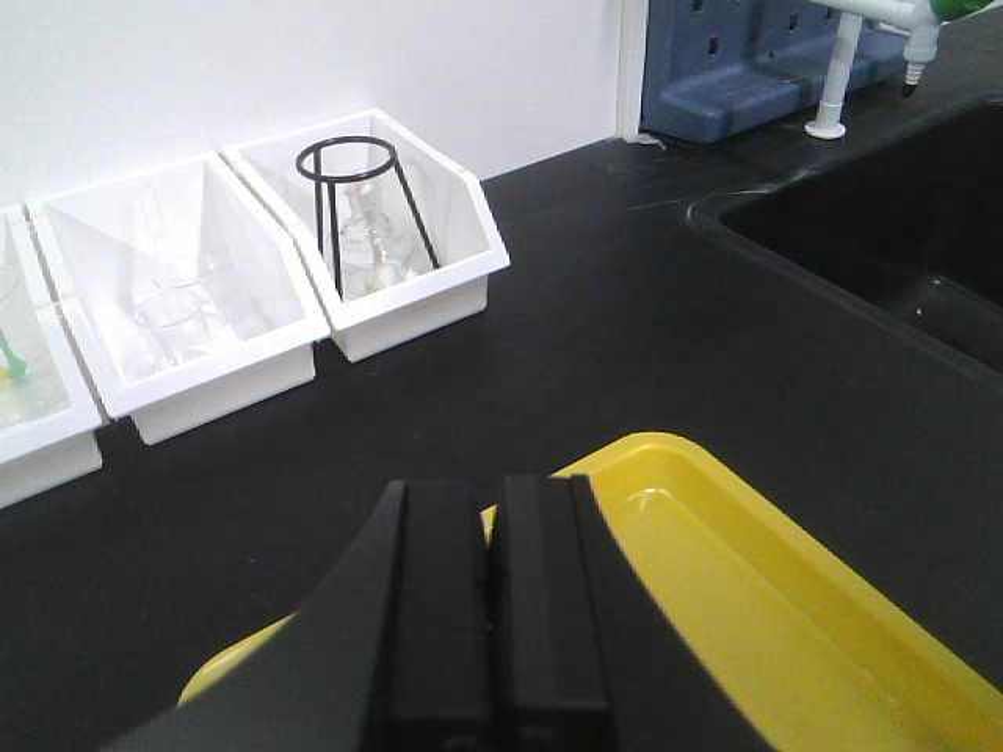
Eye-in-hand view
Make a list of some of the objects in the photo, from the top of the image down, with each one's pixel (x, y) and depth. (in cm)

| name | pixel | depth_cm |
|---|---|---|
| blue plastic panel | [716, 69] | 91.8 |
| black metal ring stand | [307, 163] | 64.4 |
| white plastic bin | [455, 210] | 63.7 |
| black sink | [911, 227] | 96.0 |
| white plastic bin | [185, 304] | 66.5 |
| yellow plastic tray | [815, 658] | 40.0 |

